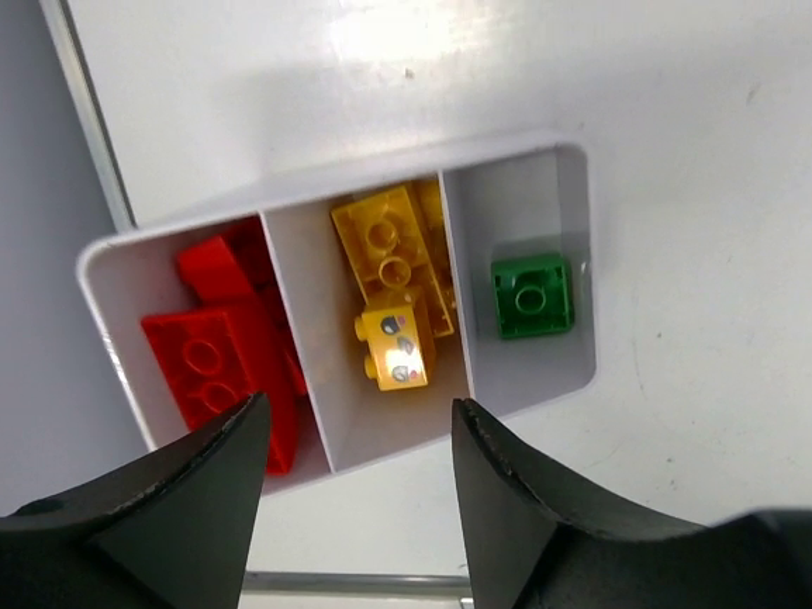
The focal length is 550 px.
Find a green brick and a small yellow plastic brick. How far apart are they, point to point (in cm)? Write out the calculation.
Green brick: pixel (534, 301), depth ≈ 25.3 cm
Small yellow plastic brick: pixel (393, 324), depth ≈ 20.3 cm
Offset across the image ≈ 6.7 cm
Depth offset = 25.3 - 20.3 = 5.0 cm
Total distance = √(offset across the image² + depth offset²) = √(6.7² + 5.0²) = 8.4 cm
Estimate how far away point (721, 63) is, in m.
0.220
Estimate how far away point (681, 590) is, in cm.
4.3
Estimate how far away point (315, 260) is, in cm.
19.6
